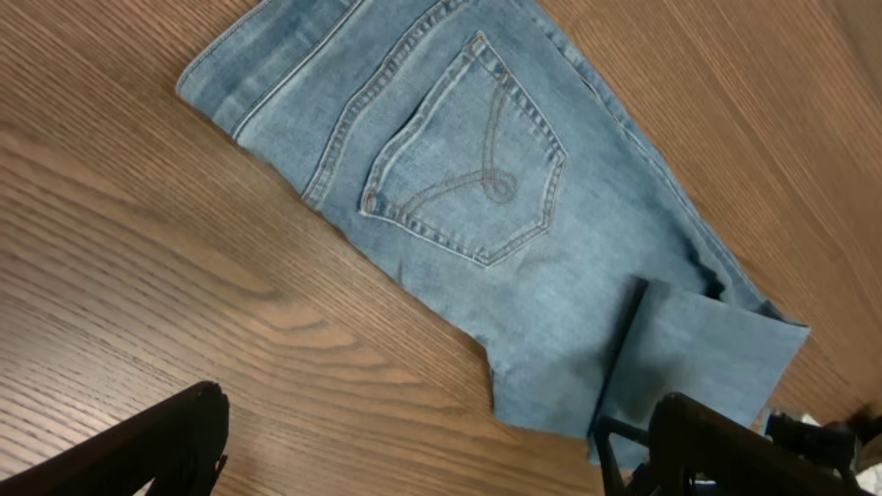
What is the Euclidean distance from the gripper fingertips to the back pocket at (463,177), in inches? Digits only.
10.0
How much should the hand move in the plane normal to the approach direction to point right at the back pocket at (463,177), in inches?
right by 0.6, down by 1.0
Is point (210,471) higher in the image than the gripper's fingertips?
no
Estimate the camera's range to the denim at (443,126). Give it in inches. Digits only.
12.6
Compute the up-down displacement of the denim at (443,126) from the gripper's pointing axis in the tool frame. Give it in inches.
up by 0.4
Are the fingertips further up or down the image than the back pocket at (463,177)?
down
